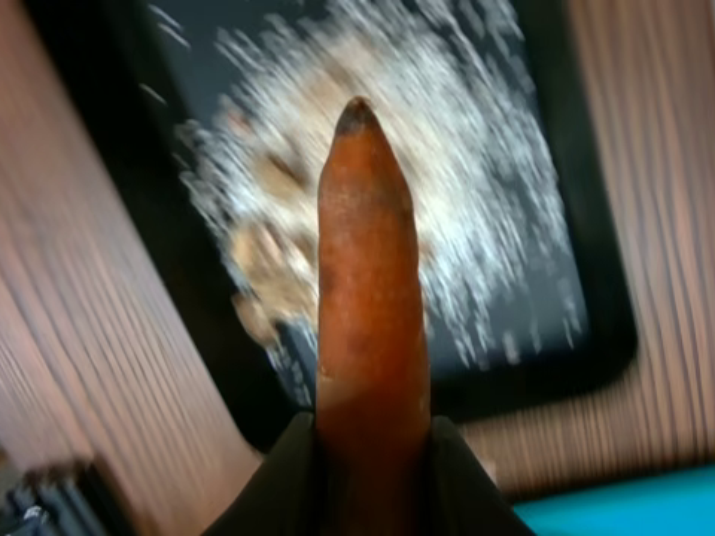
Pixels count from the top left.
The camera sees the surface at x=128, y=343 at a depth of 28.1 centimeters.
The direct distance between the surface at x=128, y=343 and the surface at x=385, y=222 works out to 24.6 centimeters.
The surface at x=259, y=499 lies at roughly 6.2 centimeters from the camera.
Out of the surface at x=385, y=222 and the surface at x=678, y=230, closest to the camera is the surface at x=385, y=222.
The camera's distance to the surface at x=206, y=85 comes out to 22.1 centimeters.
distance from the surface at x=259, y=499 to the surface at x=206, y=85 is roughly 20.3 centimeters
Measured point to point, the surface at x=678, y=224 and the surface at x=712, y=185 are 2.1 centimeters apart.
